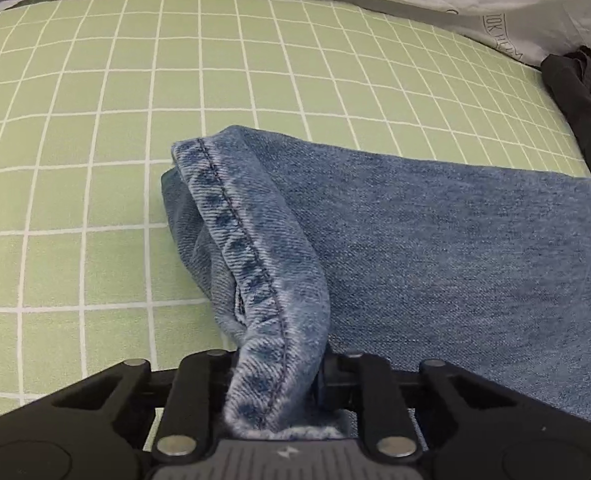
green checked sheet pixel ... 52,165
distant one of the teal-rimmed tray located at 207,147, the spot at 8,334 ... Not in frame
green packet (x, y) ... Can't see any green packet
